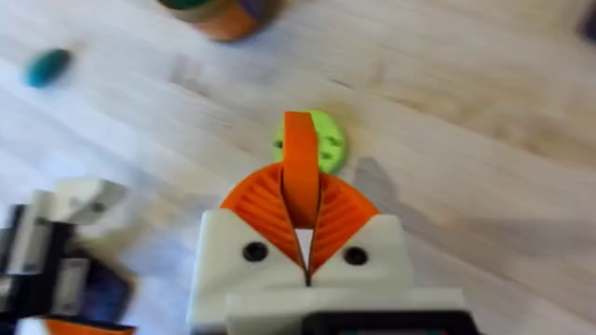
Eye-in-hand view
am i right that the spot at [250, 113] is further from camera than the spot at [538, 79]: Yes.
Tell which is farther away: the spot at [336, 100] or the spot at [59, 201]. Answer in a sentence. Comparing the spot at [336, 100] with the spot at [59, 201], the object at greater depth is the spot at [336, 100].
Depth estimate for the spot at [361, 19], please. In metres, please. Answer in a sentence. The range from the camera to the spot at [361, 19] is 0.449 m.
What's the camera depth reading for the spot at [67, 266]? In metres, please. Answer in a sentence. The distance from the camera to the spot at [67, 266] is 0.324 m.
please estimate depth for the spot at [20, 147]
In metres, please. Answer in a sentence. From the viewpoint of this photo, the spot at [20, 147] is 0.586 m away.
